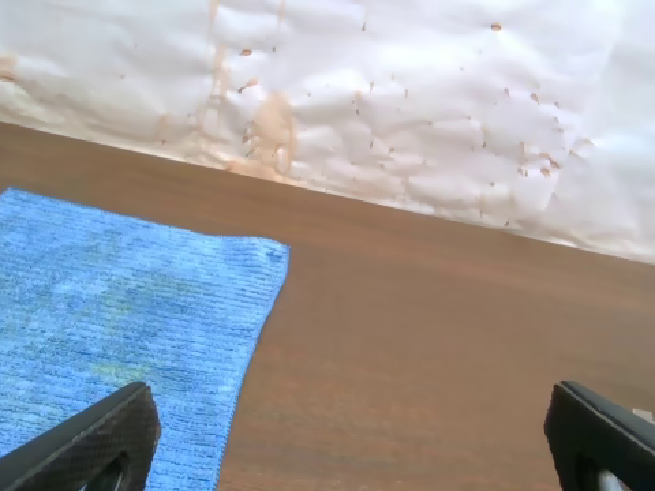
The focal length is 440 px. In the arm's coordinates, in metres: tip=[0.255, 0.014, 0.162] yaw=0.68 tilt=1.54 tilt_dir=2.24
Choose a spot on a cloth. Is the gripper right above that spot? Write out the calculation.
Cloth: at (64, 340)
Where the gripper would land: below the image
Offset right in the image ≈ -0.172 m
Offset up in the image ≈ 0.158 m
Image right, in the arm's axes = (cos(yaw), sin(yaw)) = (cos(0.68), sin(0.68)) = (0.778, 0.629)
Image up, in the arm's axes = (-sin(yaw), cos(yaw)) = (-0.629, 0.778)
Move = offset right * image right + offset up * image up = -0.172 * (0.778, 0.629) + 0.158 * (-0.629, 0.778) = (-0.233, 0.015) m
New position = tip + move = (0.255, 0.014) + (-0.233, 0.015) = (0.022, 0.029) m
Distance to move = sqrt((-0.233)^2 + 0.015^2) = 0.233 m
Lined up (within 0.02 m)? 0.233 >= 0.02, so no
